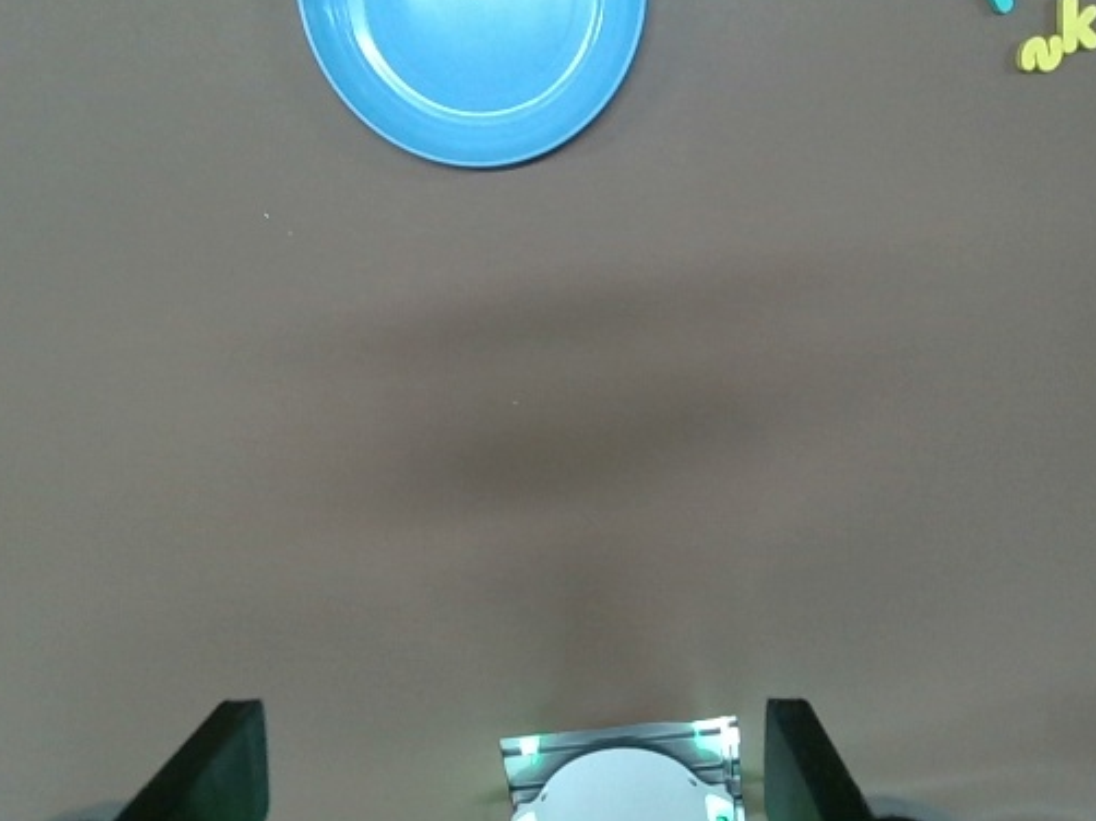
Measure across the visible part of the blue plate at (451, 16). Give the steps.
True size ≈ 19.4 cm
Edge pixels: (302, 16), (642, 16)
Apparent size = 642 − 302 = 340 px
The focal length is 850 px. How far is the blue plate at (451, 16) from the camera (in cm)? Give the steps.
Distance = focal length × true size ÷ apparent size = 850 × 19.4 ÷ 340 = 48.5 cm
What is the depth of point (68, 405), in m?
0.58
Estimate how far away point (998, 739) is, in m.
0.69
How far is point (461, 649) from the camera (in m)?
0.65
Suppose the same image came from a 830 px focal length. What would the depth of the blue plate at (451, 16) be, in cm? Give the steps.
Distance = focal length × true size ÷ apparent size = 830 × 19.4 ÷ 340 = 47.4 cm
